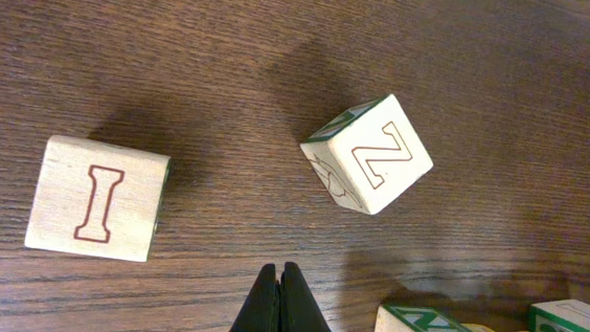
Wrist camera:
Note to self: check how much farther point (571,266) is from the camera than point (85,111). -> 7.4 cm
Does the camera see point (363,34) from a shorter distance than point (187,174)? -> nope
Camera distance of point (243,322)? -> 6.3 cm
